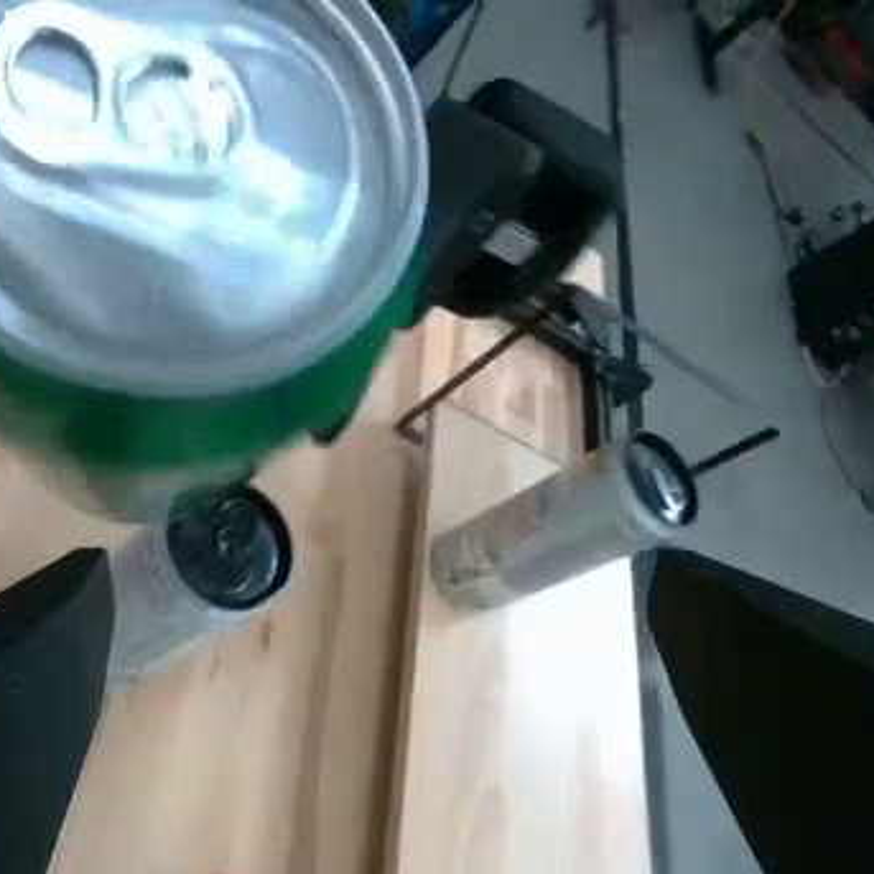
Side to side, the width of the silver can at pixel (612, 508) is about 5.4 cm.
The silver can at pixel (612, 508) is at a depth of 41.4 cm.
